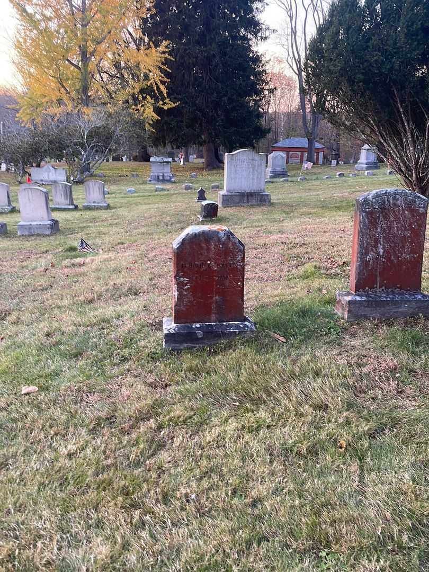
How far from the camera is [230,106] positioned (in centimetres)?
2947

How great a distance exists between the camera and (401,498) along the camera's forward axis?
2.04 m

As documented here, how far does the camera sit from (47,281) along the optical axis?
6520 millimetres

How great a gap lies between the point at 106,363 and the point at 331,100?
9843 millimetres

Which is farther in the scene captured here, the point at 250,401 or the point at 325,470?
the point at 250,401

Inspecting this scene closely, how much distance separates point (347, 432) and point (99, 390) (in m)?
1.88

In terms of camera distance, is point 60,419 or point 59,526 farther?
point 60,419

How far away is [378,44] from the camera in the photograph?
8852 millimetres

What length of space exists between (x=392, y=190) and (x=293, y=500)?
299 centimetres

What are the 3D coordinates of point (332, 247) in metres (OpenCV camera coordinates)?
(2.11, -0.69, 7.33)

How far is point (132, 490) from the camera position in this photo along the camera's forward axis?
89.0 inches

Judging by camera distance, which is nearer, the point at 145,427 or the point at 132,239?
the point at 145,427

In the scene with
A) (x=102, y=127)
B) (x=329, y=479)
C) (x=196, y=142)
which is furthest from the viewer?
(x=196, y=142)

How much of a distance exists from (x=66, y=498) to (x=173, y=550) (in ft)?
2.28

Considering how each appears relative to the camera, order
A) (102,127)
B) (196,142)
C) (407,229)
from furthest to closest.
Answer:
(196,142)
(102,127)
(407,229)

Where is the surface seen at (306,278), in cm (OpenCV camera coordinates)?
(126, -11, 565)

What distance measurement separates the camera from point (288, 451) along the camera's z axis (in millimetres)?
2449

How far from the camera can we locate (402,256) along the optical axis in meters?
4.07

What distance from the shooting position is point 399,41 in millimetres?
8531

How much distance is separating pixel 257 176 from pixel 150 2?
22.1 meters

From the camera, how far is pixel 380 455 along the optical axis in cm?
234

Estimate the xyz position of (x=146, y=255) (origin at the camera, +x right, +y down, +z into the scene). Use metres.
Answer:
(-1.29, -0.59, 7.81)

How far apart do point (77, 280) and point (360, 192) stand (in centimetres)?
1300
